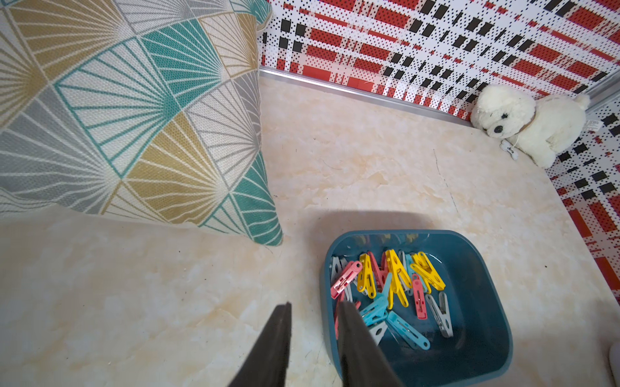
Which of point (166, 133) and point (162, 30) is at the greater distance from the camera?
Answer: Point (162, 30) sits farther back.
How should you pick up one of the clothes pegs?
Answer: Close your fingers gently around a single peg's sides and lift it clear of the others.
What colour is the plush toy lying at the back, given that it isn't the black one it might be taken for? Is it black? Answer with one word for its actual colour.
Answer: White
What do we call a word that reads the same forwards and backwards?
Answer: A word that reads the same in both directions is called a palindrome.
Let me check the distance from the point near (523, 123) to the box near (477, 334). Round it.
Answer: Close to 50 cm.
Out of the point near (523, 123) and the box near (477, 334), which is closer in?
Answer: The box is closest.
I want to know how far the cushion near (134, 116) is from the camera. Round it.
Answer: Roughly 17 cm from the viewpoint.
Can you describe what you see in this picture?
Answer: A dark teal container of colourful clothes pegs sits on a beige marbled surface, with a geometric-patterned cushion to the left and a white plush toy near the red, black and white backdrop.
